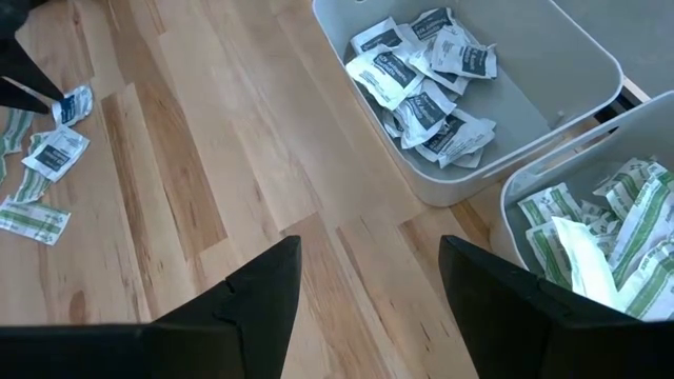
Which way should I slide the picture under the crop box to centre the narrow green-white strip sachet at (32, 220), right or left?
Right

Which side of the narrow green-white strip sachet at (32, 220) is the inner side, facing the narrow green-and-white sachet at (647, 291), in the image, left or right?
Right

Cropping away the lower part of the picture bit by bit, which of the narrow green-and-white sachet at (647, 291) or the narrow green-white strip sachet at (32, 220) is the last to remain?
The narrow green-white strip sachet

Would the narrow green-and-white sachet at (647, 291) need a longer hook than the narrow green-white strip sachet at (32, 220) to pull it in to the camera?
No

With a dark bar growing down from the image's top, would the narrow green-and-white sachet at (647, 291) stay uncovered longer than the narrow green-white strip sachet at (32, 220)?
Yes

